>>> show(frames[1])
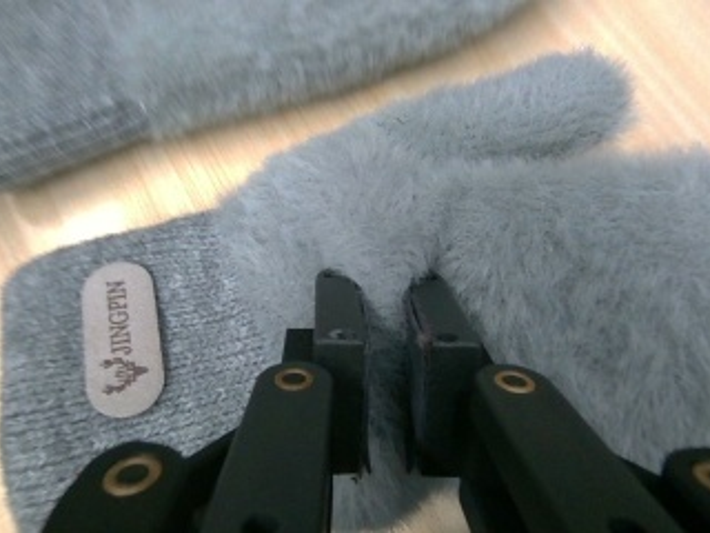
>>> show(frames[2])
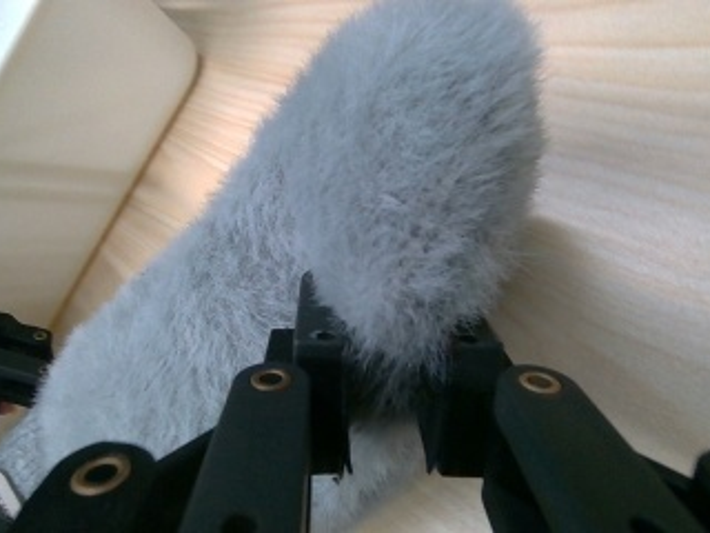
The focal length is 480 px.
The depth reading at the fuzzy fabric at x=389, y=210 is 8.4 centimeters.
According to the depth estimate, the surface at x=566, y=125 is 16.0 centimeters from the camera.
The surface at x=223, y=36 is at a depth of 30.9 centimeters.
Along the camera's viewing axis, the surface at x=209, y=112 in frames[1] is 15.1 centimeters out.
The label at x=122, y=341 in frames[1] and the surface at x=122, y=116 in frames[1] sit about 6.8 centimeters from each other.
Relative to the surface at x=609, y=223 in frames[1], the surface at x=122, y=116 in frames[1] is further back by 4.0 centimeters.
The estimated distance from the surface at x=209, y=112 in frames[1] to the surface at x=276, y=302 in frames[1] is 8.3 centimeters.
